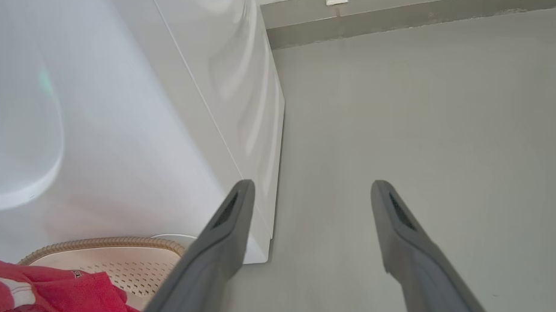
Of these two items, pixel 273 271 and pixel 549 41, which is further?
pixel 549 41

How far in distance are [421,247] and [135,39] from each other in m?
0.232

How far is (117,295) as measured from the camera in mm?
337

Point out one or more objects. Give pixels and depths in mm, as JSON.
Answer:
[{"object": "basket", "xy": [117, 243], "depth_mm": 417}, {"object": "low grey ledge", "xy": [460, 3], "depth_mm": 918}, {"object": "washing machine", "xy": [159, 76], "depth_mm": 247}]

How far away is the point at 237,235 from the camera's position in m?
0.087

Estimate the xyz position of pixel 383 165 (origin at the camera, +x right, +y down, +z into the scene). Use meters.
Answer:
(0.216, 0.020, 0.588)

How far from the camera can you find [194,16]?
1.054ft

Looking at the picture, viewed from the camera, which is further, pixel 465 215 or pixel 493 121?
pixel 493 121

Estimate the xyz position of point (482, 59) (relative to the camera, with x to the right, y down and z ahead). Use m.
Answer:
(0.563, -0.268, 0.768)

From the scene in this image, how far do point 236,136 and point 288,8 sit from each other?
3.015ft

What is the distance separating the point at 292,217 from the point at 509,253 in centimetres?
35.5

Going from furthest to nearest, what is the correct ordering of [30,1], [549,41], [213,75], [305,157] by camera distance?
[549,41] > [305,157] > [213,75] > [30,1]

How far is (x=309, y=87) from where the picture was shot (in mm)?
864

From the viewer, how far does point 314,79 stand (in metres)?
0.884

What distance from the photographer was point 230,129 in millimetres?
384

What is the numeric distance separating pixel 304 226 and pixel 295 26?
0.767 metres

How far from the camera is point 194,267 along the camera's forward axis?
74mm

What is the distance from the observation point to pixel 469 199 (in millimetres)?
485
